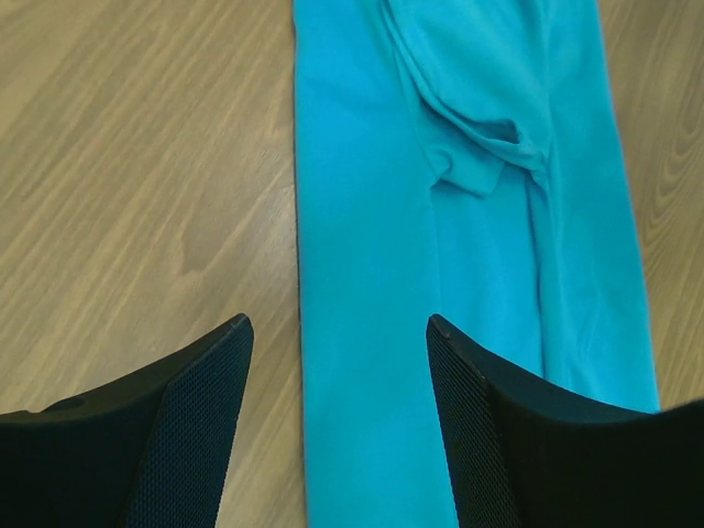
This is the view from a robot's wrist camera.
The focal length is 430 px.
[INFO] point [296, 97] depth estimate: 279 mm
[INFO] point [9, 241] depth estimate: 237 mm
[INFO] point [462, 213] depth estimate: 297 mm
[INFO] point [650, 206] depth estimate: 339 mm
